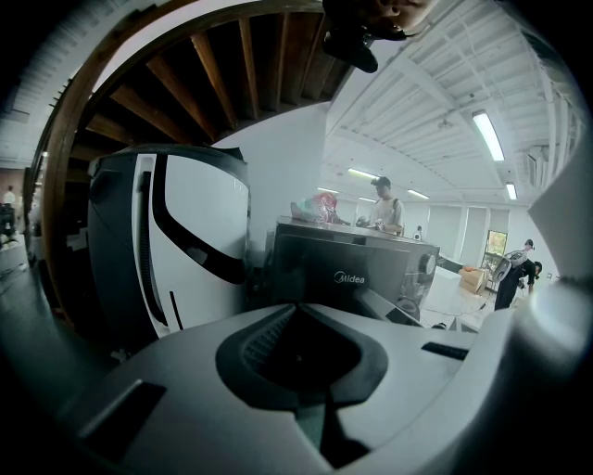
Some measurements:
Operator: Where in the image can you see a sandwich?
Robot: not in frame
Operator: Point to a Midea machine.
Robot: x=357, y=275
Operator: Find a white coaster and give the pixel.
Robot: can't see any white coaster
